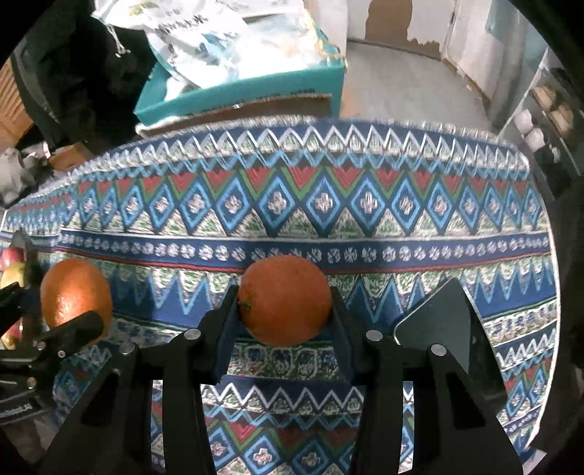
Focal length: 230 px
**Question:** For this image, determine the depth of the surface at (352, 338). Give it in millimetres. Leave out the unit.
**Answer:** 78

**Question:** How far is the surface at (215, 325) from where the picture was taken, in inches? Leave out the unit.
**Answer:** 3.3

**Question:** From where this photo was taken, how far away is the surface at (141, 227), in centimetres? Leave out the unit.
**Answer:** 18.3

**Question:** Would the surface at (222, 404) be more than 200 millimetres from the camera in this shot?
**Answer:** no

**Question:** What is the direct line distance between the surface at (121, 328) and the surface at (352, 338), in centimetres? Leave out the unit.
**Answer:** 19.4

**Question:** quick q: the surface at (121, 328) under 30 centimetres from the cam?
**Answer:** yes

